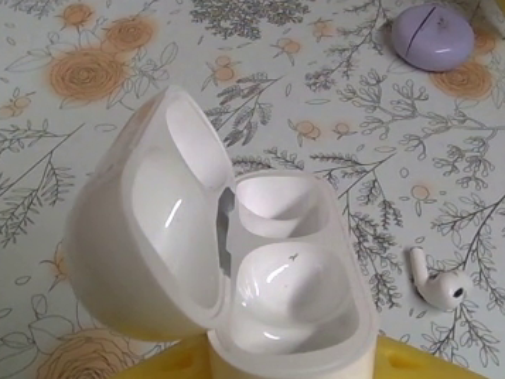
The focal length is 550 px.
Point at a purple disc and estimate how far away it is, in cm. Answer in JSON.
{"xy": [432, 36], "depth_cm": 32.4}
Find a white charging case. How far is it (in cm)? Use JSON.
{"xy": [180, 249], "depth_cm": 7.2}
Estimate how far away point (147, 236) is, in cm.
6.8
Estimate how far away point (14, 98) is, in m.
0.296
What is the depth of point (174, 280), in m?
0.067
